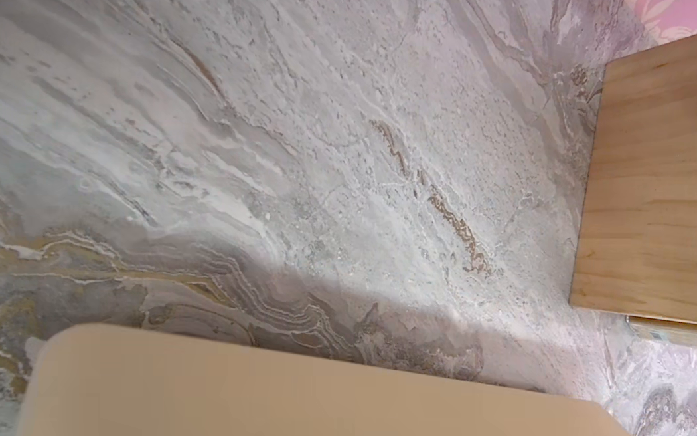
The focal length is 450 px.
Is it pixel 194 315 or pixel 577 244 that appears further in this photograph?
pixel 577 244

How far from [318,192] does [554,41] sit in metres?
0.230

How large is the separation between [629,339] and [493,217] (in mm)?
240

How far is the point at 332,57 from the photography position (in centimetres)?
23.0

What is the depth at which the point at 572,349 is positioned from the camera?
0.342 metres

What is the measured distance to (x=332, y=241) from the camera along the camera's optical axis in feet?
0.737

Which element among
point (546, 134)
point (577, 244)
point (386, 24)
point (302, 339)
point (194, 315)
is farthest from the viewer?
point (577, 244)

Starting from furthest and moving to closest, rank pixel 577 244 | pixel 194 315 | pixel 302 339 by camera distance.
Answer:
1. pixel 577 244
2. pixel 302 339
3. pixel 194 315

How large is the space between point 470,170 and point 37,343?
0.739 ft

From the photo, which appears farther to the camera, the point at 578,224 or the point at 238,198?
the point at 578,224

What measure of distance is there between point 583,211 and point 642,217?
0.048m

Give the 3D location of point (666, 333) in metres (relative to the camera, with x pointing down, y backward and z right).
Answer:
(0.099, -0.366, 0.294)

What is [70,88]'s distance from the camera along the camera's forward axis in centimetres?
17.3

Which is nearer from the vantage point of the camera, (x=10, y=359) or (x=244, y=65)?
(x=10, y=359)

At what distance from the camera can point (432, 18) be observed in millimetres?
266

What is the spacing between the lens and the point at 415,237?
0.830 feet

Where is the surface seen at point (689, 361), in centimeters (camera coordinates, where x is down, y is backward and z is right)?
(16.6, -48.5, 42.5)

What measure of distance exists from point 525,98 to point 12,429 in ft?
1.036

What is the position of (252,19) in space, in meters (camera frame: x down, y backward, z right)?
(-0.077, -0.209, -0.038)

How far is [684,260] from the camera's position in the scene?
0.276m

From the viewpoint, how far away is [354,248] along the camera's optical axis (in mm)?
231

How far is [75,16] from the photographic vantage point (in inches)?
6.93

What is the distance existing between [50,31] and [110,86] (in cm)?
2.1
